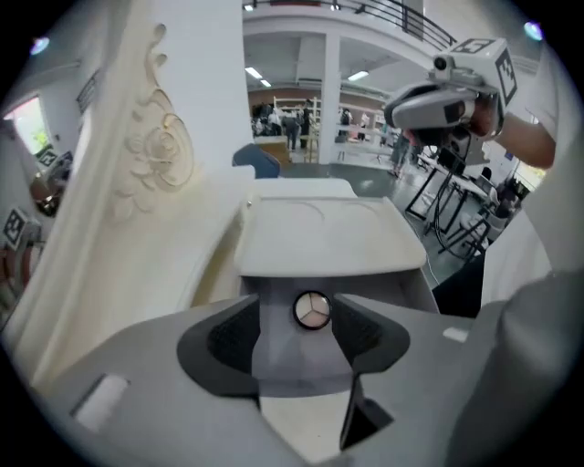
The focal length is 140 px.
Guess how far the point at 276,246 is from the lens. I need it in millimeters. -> 167 millimeters.
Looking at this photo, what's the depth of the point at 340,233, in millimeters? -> 189 millimeters.
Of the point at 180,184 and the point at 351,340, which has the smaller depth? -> The point at 351,340.
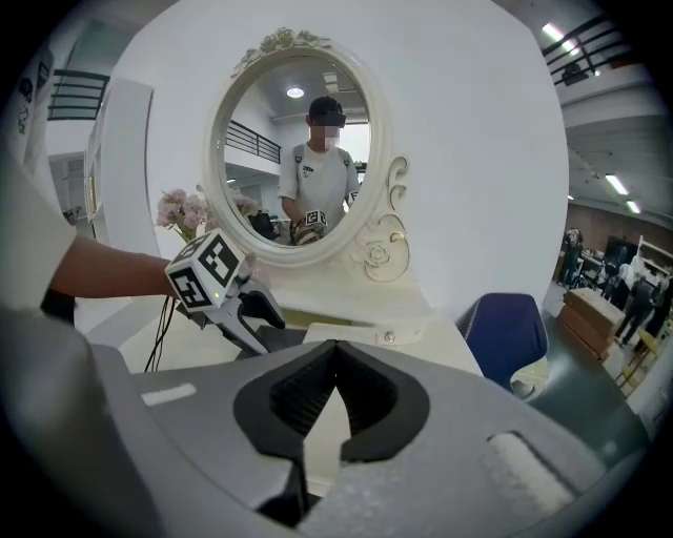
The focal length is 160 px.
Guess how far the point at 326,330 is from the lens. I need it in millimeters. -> 303 millimeters.
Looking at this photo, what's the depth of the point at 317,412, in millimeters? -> 78 millimeters.
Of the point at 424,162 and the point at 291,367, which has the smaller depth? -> The point at 291,367.
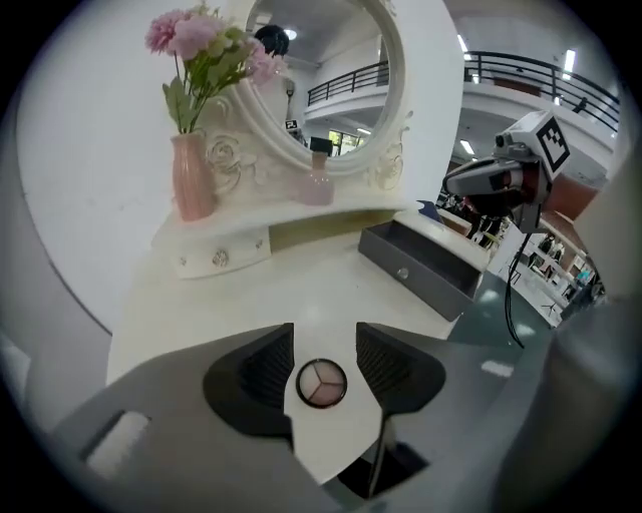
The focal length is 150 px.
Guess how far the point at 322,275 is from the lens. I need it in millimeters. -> 272 millimeters.
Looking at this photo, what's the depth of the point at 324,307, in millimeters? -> 217 millimeters.
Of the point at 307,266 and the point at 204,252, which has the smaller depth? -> The point at 204,252.
